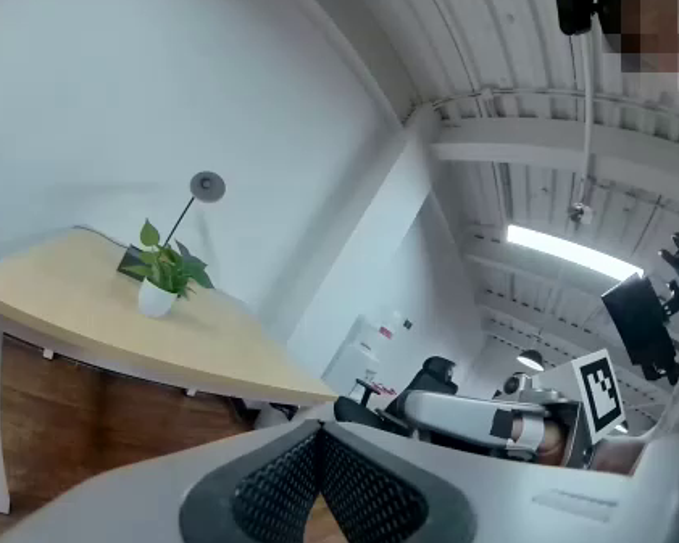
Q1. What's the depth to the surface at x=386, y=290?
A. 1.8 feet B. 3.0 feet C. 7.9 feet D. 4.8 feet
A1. C

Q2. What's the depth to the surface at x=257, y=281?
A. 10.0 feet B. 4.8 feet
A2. B

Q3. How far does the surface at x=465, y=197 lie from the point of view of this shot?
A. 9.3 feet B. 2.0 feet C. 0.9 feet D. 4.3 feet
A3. A

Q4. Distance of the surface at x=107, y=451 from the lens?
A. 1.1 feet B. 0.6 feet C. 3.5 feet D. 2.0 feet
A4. D

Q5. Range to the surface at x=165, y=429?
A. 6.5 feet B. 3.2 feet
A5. B

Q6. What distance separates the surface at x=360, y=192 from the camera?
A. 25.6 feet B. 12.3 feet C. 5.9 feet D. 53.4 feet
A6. C

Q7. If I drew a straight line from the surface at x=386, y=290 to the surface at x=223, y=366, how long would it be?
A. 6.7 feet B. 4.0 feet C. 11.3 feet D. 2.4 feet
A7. A

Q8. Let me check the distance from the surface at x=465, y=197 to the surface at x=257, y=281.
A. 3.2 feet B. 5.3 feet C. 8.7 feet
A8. C

